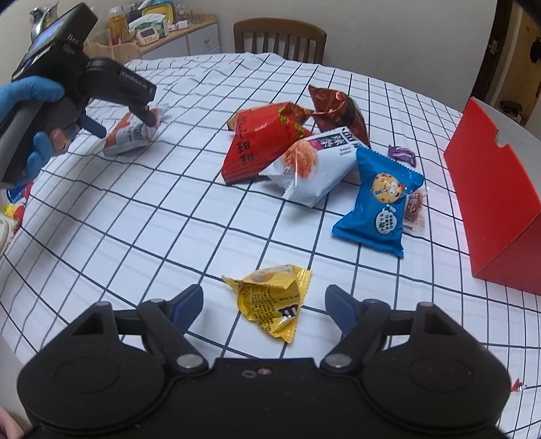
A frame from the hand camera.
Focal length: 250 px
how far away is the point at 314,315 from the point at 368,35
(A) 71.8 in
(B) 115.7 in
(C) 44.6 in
(C) 44.6 in
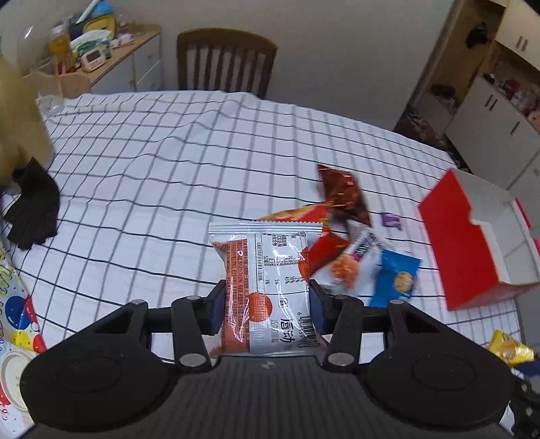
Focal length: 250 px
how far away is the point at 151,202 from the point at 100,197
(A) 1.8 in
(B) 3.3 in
(B) 3.3 in
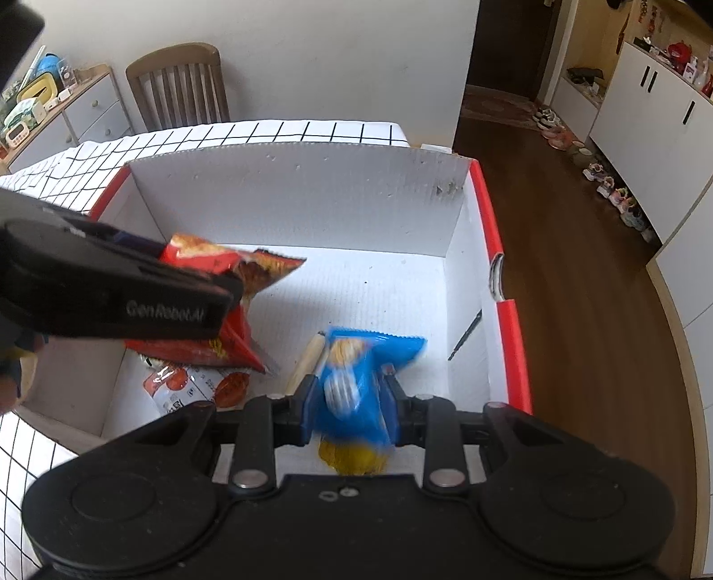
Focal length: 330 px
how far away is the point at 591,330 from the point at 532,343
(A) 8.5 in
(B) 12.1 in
(B) 12.1 in
